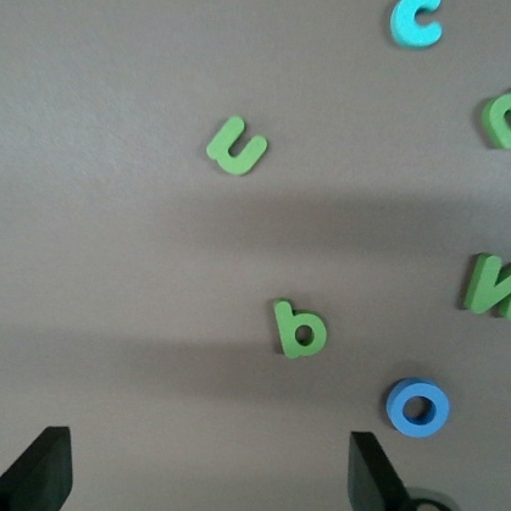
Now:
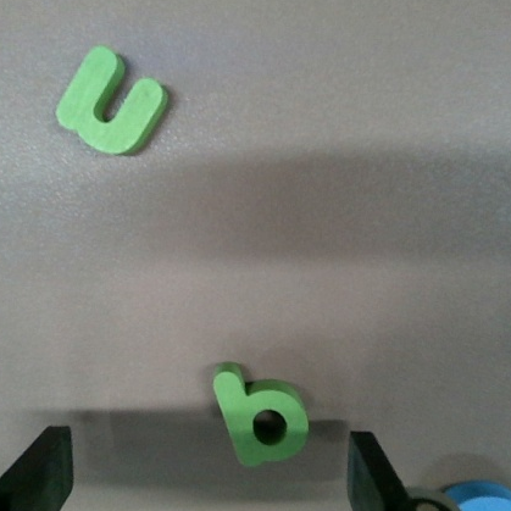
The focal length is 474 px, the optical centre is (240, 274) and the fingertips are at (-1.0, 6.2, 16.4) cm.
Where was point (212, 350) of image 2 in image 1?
[274, 290]
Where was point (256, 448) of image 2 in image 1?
[296, 347]
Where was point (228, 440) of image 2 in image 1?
[277, 343]
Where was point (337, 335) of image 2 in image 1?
[345, 287]
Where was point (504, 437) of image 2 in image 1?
[432, 351]
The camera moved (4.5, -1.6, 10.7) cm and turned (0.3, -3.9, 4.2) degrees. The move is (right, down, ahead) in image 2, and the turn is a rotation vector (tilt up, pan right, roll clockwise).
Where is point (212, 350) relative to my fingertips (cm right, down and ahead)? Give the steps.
Match in image 1: (274, 290)
Lens distortion: small
With the camera's turn undone = (274, 290) rotated by (-0.3, 3.9, -4.2) degrees = (308, 289)
Shift in x = 308 - 212 = 96 px
Pixels from centre = 308 - 240 = 68 px
Depth = (focal length * move right - pixels from centre * move ahead) / shift = (474 * 4.5 - 68 * 10.7) / 96 = (2133 - 727.6) / 96 = 1405.4 / 96 = 14.6 cm
Right of the camera = (x - centre x) * depth / focal length = (212 - 240) * 14.6 / 474 = -0.9 cm
Down from the camera = (y - centre y) * depth / focal length = (350 - 274) * 14.6 / 474 = 2.3 cm
From the fingertips = (right, down, depth) - fingertips = (-0.9, 2.3, 14.6) - (-1.0, 6.2, 16.4) = (0.1, -3.9, -1.8) cm
Between the fingers? no
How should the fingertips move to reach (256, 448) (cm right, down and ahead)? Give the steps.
Match in image 1: (296, 347)
Lens distortion: small
With the camera's turn undone = (296, 347) rotated by (-0.3, 3.9, -4.2) degrees = (334, 345)
Shift in y = 345 - 448 = -103 px
Pixels from centre = 345 - 274 = 71 px
Depth = (focal length * move down - pixels from centre * move ahead) / shift = (474 * (-1.6) - 71 * 10.7) / (-103) = (-758.4 - 759.7) / (-103) = -1518.1 / (-103) = 14.7 cm
Right of the camera = (x - centre x) * depth / focal length = (256 - 240) * 14.7 / 474 = 0.5 cm
Down from the camera = (y - centre y) * depth / focal length = (448 - 274) * 14.7 / 474 = 5.4 cm
From the fingertips = (right, down, depth) - fingertips = (0.5, 5.4, 14.7) - (-1.0, 6.2, 16.4) = (1.5, -0.8, -1.7) cm
Between the fingers? yes
